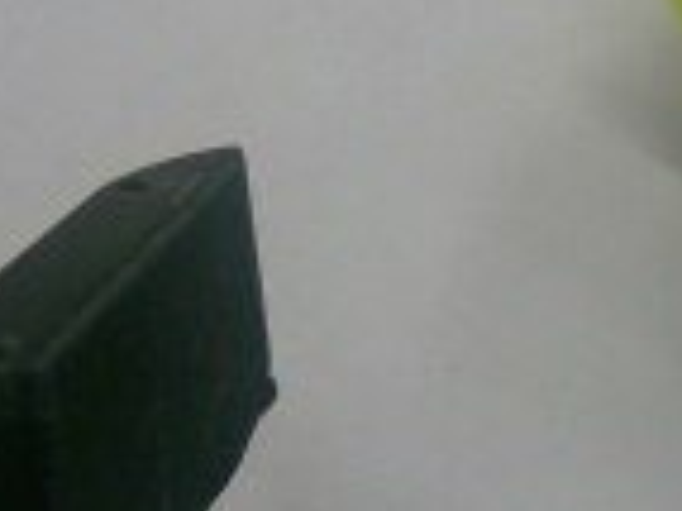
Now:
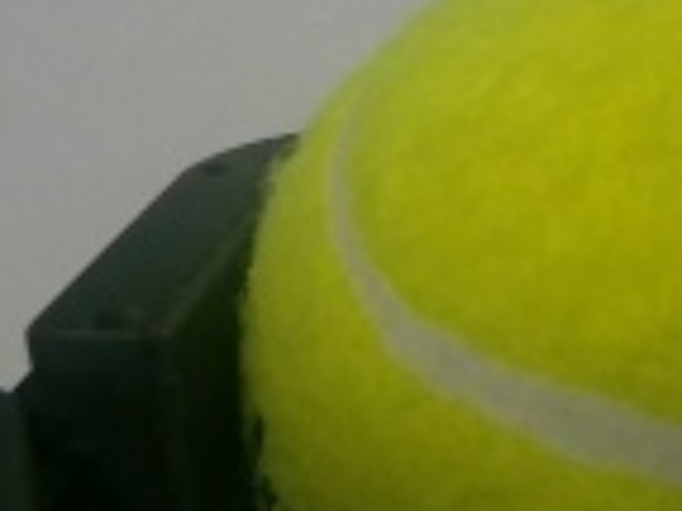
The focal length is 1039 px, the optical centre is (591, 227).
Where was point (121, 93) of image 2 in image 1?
out of view
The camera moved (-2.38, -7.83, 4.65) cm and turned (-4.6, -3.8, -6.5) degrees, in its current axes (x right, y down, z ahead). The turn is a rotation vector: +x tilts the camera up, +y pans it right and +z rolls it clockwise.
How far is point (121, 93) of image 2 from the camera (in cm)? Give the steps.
Same point in image 1: out of view, so can't triangulate
Depth by eye ~ 20.5 cm
